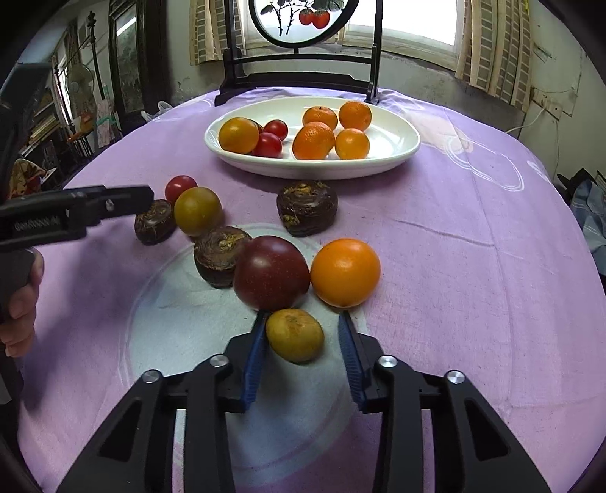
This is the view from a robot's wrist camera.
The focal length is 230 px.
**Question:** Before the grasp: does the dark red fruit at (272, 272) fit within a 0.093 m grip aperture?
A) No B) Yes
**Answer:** B

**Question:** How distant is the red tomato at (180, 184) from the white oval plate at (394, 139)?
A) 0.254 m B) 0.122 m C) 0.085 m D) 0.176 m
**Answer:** A

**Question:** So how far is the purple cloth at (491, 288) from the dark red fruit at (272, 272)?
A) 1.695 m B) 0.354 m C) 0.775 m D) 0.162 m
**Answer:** D

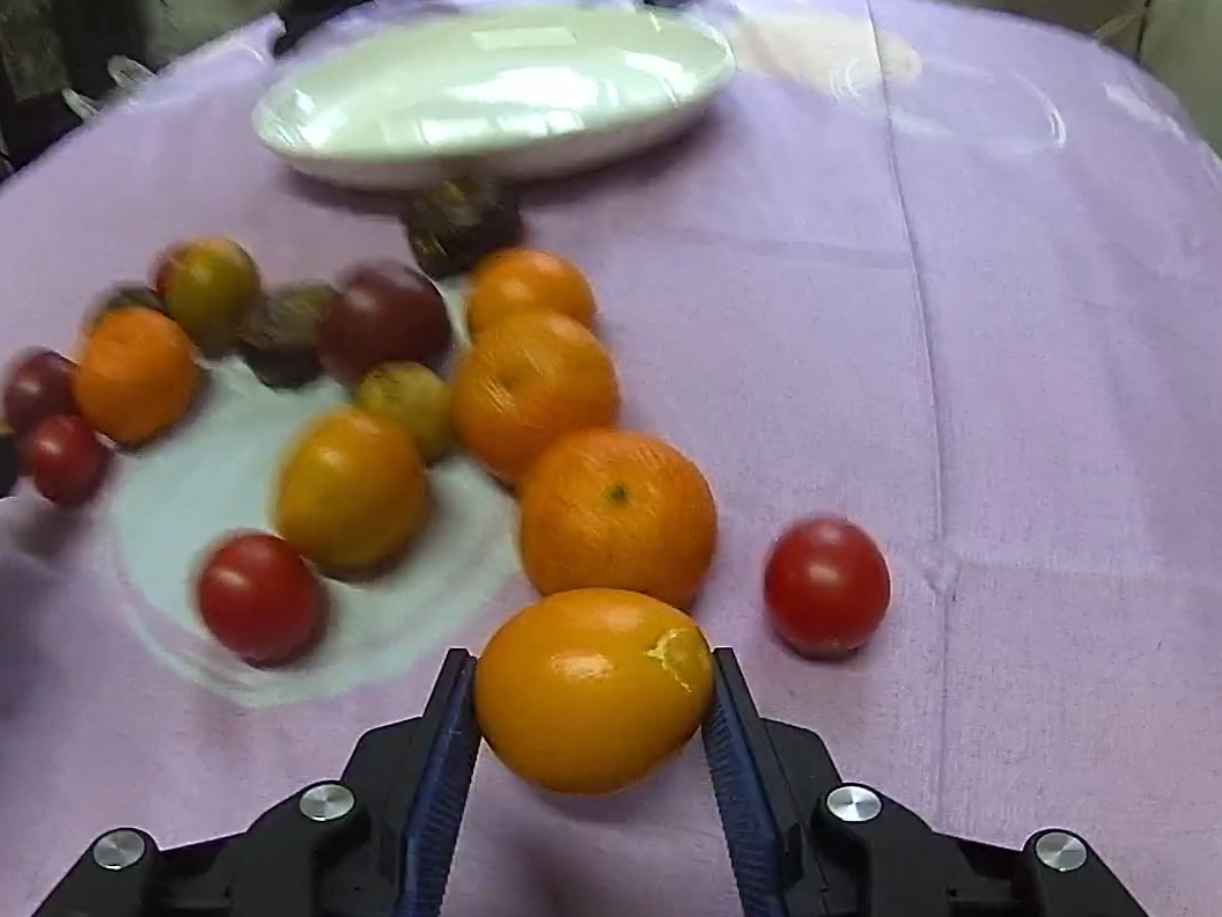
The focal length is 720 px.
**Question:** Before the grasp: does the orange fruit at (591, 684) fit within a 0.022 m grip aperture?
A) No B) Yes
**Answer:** A

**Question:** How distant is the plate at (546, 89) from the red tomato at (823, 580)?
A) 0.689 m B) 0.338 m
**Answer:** B

